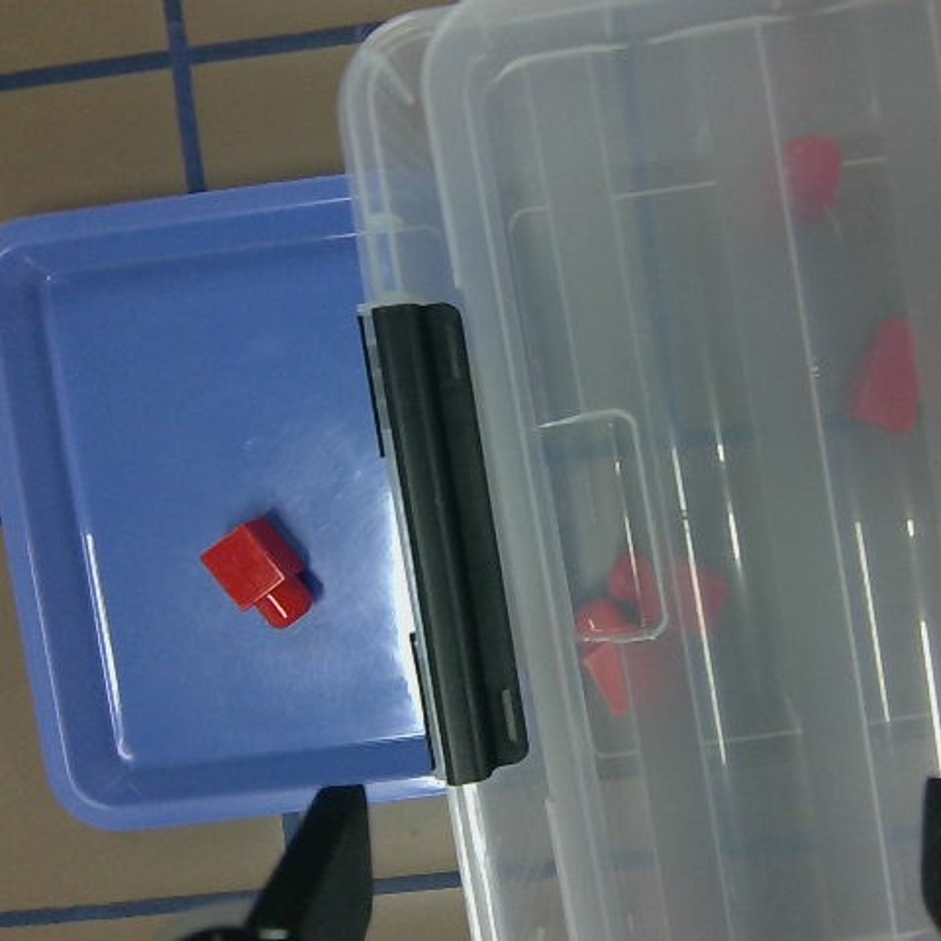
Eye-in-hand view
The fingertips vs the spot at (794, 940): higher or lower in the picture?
The fingertips are higher in the picture.

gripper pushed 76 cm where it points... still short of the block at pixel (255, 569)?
no

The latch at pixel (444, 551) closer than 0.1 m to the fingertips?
no

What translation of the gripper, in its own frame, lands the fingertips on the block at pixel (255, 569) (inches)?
You'd move 7.1 in to the left, 1.1 in down and 12.4 in forward.

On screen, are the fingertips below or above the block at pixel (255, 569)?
The fingertips appear below the block at pixel (255, 569) in the image.

